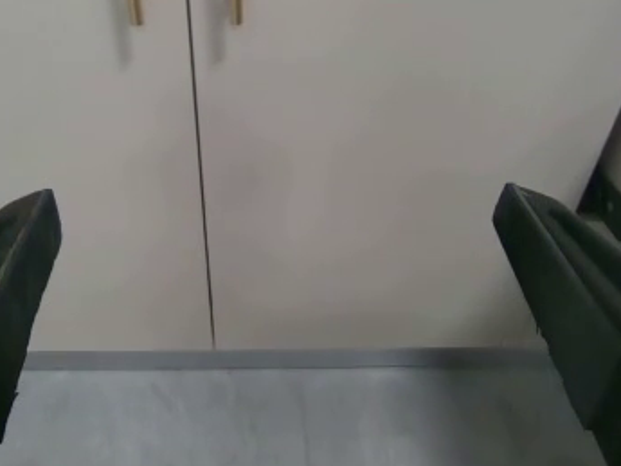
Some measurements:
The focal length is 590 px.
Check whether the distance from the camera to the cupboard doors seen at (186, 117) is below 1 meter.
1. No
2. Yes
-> 2
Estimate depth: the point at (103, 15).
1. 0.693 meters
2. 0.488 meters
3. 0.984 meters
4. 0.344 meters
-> 2
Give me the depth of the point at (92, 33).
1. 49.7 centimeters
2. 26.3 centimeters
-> 1
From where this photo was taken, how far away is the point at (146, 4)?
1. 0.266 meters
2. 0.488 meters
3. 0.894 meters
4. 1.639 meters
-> 2
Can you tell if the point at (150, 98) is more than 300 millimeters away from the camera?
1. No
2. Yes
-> 2
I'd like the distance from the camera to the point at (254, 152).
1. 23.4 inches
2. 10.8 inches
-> 1
